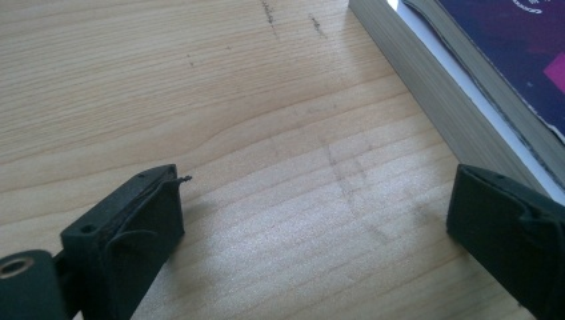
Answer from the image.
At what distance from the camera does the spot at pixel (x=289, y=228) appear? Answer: Approx. 99 millimeters.
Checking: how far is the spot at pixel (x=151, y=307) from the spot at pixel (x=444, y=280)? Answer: Approx. 92 millimeters.
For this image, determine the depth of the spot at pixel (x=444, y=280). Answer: Approx. 91 millimeters.
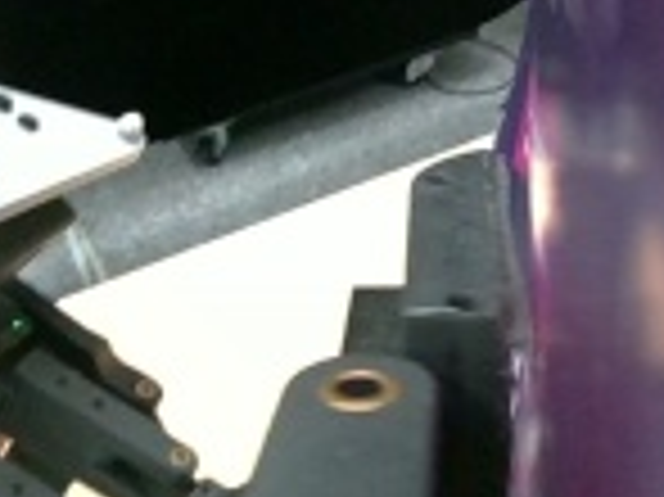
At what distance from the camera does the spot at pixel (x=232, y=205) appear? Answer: Approx. 1555 millimeters.
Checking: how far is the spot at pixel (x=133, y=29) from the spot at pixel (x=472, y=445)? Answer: Approx. 1352 millimeters.
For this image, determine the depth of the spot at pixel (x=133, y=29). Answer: Approx. 1368 millimeters.
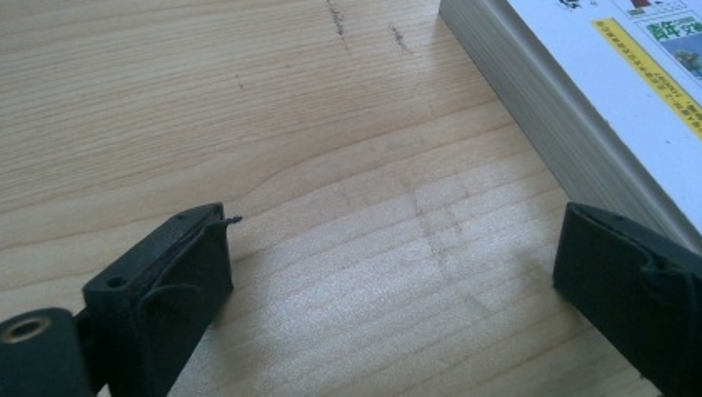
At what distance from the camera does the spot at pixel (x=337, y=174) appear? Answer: Approx. 115 millimeters.
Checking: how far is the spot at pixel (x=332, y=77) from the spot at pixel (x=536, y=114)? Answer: Approx. 70 millimeters.
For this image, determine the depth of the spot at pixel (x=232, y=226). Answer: Approx. 108 millimeters.
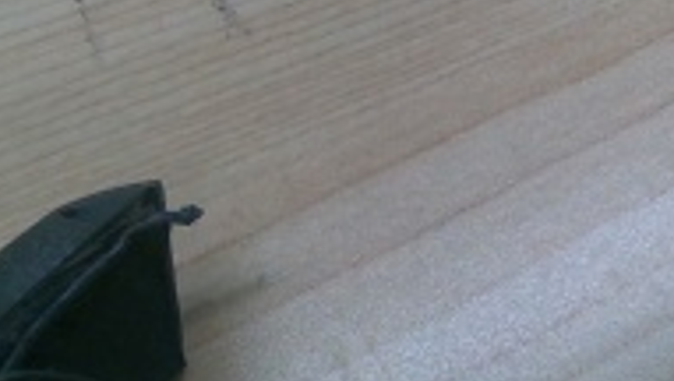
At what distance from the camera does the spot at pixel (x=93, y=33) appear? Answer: Approx. 128 millimeters.
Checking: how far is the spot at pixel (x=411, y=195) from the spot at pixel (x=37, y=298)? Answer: Approx. 52 millimeters.
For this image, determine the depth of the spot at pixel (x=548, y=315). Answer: Approx. 98 millimeters.
